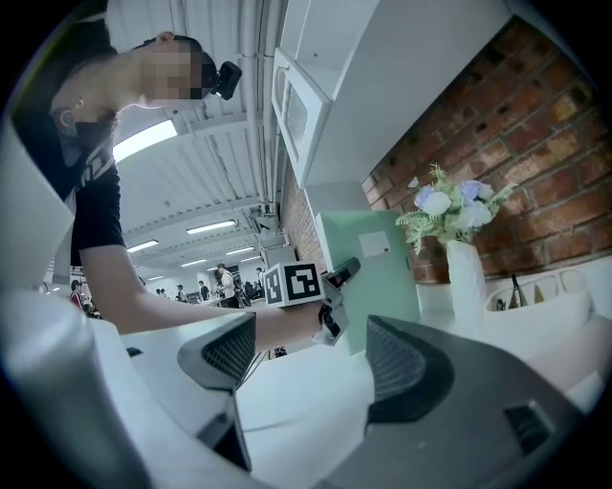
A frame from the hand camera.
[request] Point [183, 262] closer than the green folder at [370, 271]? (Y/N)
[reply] N
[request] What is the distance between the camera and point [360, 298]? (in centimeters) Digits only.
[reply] 29.6
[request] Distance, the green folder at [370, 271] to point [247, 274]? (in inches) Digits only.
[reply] 154.2
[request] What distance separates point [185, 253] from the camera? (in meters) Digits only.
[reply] 3.561
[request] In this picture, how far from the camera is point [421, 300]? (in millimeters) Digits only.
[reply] 362
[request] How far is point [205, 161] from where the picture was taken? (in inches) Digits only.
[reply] 68.5
